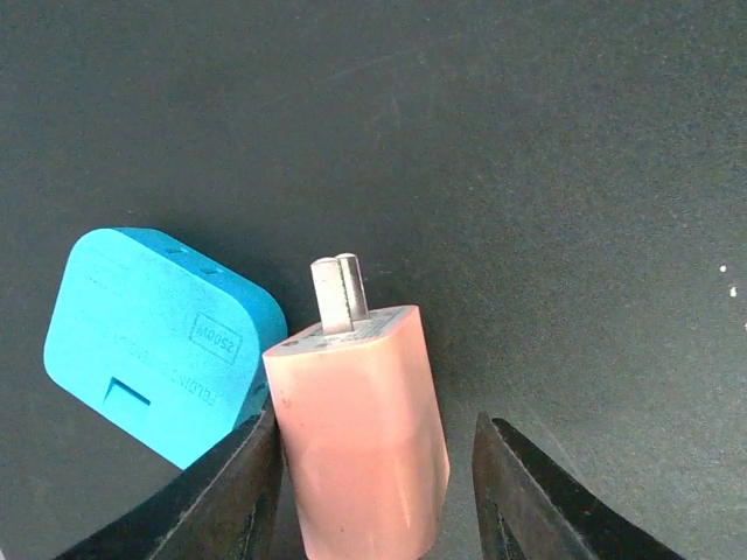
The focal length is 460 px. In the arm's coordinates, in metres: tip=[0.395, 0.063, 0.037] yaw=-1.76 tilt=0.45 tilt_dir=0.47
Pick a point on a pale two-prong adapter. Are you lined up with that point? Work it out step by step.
Pale two-prong adapter: pixel (351, 379)
Spot straight below the gripper: (376, 439)
Error right in the image ≈ -0.001 m
Error up in the image ≈ 0.017 m
Image right, in the arm's axes = (cos(yaw), sin(yaw)) = (cos(-1.76), sin(-1.76)) = (-0.188, -0.982)
Image up, in the arm's axes = (-sin(yaw), cos(yaw)) = (0.982, -0.188)
Move = error right × image right + error up × image up = -0.001 × (-0.188, -0.982) + 0.017 × (0.982, -0.188) = (0.017, -0.002) m
Target = tip + move = (0.395, 0.063) + (0.017, -0.002) = (0.412, 0.061) m
Length of the move = √(0.017² + (-0.002)²) = 0.017 m
Lined up (within 0.02 m)? 0.017 < 0.02, so yes
